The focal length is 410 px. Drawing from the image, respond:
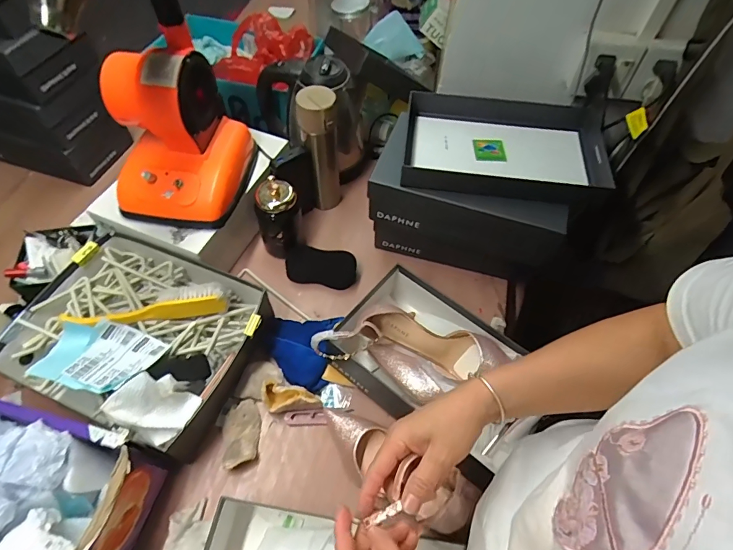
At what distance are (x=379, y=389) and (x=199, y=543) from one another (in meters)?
0.30

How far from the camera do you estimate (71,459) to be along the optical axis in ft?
1.46

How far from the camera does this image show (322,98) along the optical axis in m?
0.66

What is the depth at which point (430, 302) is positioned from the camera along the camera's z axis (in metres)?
0.67

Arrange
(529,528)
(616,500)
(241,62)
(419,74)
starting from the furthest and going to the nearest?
(419,74) → (241,62) → (529,528) → (616,500)

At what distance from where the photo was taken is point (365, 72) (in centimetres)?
69.9

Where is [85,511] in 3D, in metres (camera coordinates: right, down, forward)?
(-0.313, 0.264, 0.460)

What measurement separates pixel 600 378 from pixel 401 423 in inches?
7.41

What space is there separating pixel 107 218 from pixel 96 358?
0.24m

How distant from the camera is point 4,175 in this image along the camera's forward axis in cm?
87.3

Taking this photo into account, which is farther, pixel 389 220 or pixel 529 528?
pixel 389 220

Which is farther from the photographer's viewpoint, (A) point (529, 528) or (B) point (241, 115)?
(B) point (241, 115)

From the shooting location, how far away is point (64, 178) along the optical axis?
881mm

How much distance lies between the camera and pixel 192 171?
2.109ft

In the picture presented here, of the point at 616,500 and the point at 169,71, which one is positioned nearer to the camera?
the point at 616,500

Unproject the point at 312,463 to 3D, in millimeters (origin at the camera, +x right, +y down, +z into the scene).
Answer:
(-78, 273, 598)

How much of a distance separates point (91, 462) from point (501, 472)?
17.95 inches

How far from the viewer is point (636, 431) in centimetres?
25.8

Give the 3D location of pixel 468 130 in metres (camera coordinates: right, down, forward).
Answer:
(0.176, -0.249, 0.711)

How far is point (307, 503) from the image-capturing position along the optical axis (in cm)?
57.4

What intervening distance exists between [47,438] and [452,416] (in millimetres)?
425

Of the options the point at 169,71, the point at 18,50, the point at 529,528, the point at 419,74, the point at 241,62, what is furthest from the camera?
the point at 419,74

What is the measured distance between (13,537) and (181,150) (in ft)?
1.68
